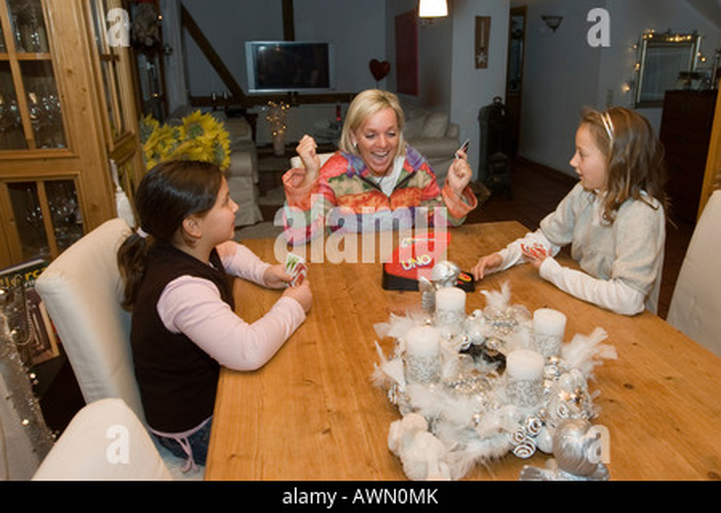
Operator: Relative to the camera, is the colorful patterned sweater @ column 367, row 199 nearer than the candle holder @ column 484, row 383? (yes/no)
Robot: No
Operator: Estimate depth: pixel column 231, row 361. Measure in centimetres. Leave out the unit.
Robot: 169.6
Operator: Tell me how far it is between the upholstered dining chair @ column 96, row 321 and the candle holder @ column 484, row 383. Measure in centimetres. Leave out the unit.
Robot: 87.1
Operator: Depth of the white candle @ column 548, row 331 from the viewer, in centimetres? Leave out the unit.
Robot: 164.1
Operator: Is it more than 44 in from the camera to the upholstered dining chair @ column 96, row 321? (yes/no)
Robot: Yes
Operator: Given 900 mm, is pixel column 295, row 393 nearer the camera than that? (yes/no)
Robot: No
